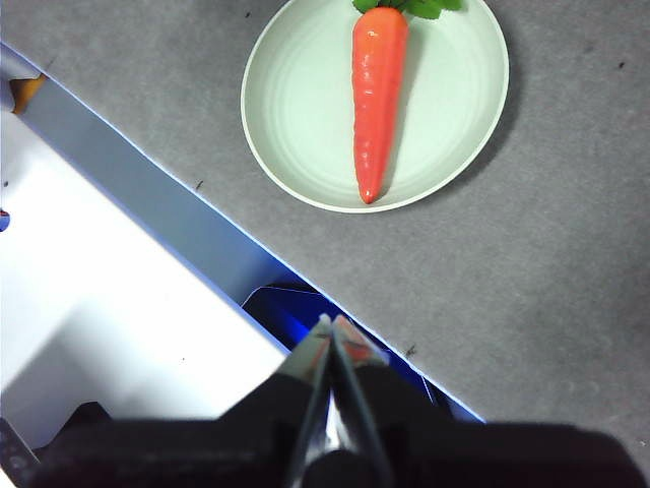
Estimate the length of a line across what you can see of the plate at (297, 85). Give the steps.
True size: about 19.5 cm
Opposite edges: (241, 106), (502, 106)
Apparent size = 502 - 241 = 261 px
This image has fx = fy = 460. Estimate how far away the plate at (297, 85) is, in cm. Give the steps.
Distance = focal length * true size / apparent size = 460 * 19.5 / 261 = 34.4 cm
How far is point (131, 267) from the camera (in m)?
0.397
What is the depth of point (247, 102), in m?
0.366
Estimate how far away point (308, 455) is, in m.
0.089
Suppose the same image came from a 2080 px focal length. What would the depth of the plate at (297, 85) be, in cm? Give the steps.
Distance = focal length * true size / apparent size = 2080 * 19.5 / 261 = 155.4 cm
